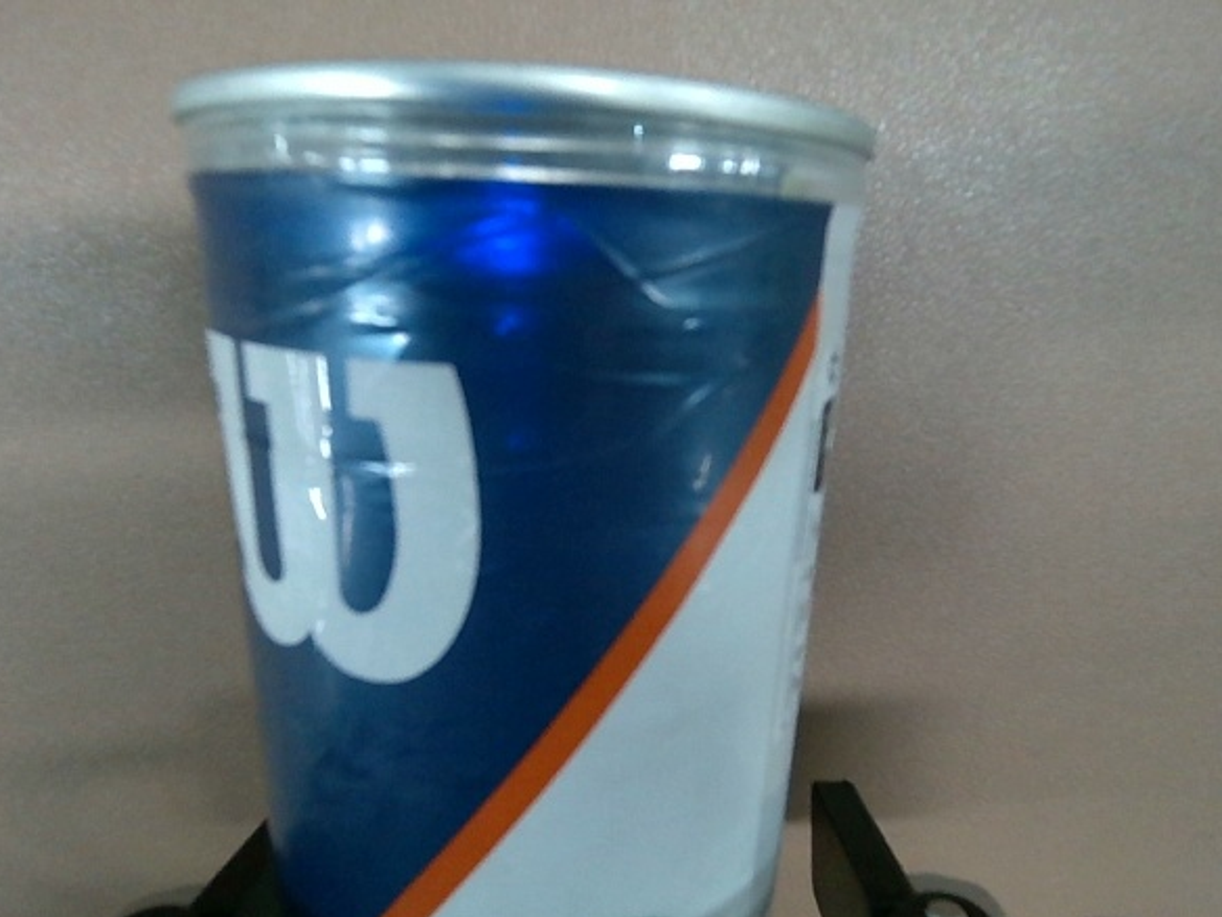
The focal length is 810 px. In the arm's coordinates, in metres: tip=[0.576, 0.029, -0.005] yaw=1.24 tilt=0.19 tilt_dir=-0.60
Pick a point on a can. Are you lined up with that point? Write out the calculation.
Can: pixel (528, 304)
Where the gripper would land: (574, 800)
Error right in the image ≈ 0.005 m (measured in the arm's xy plane; from this camera angle, the point appears left of the landing spot)
Error up in the image ≈ 0.101 m
Image right, in the arm's axes = (cos(yaw), sin(yaw)) = (cos(1.24), sin(1.24)) = (0.325, 0.946)
Image up, in the arm's axes = (-sin(yaw), cos(yaw)) = (-0.946, 0.325)
Move = error right × image right + error up × image up = 0.005 × (0.325, 0.946) + 0.101 × (-0.946, 0.325) = (-0.094, 0.038) m
Goal = tip + move = (0.576, 0.029) + (-0.094, 0.038) = (0.482, 0.067) m
Distance to move = √((-0.094)² + 0.038²) = 0.101 m
Lined up (within 0.02 m)? 0.101 ≥ 0.02, so no
